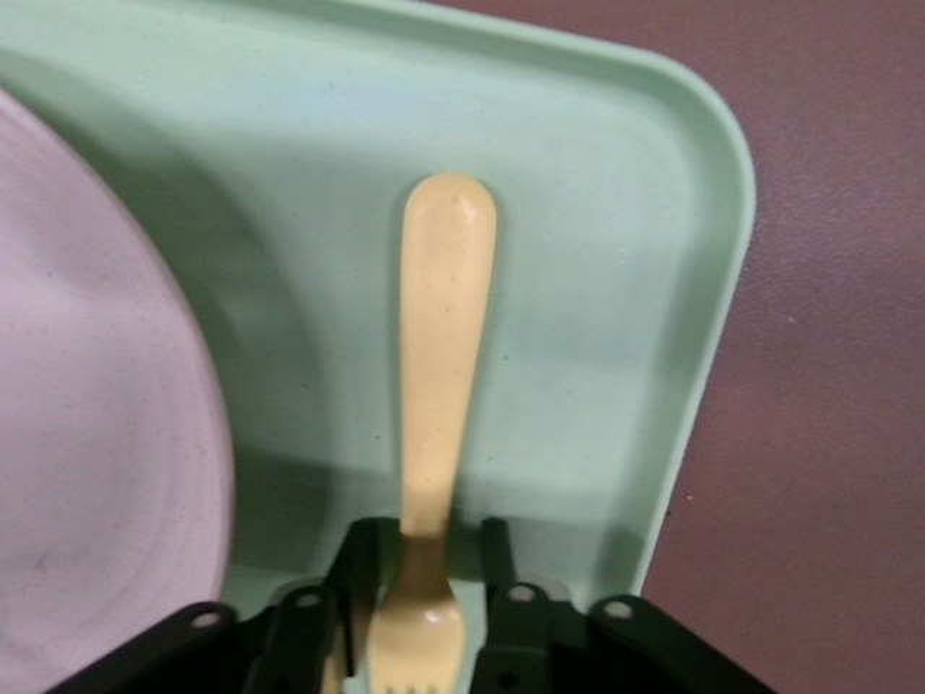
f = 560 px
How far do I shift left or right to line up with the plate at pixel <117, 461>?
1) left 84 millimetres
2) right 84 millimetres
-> 1
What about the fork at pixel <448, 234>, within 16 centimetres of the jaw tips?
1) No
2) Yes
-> 2
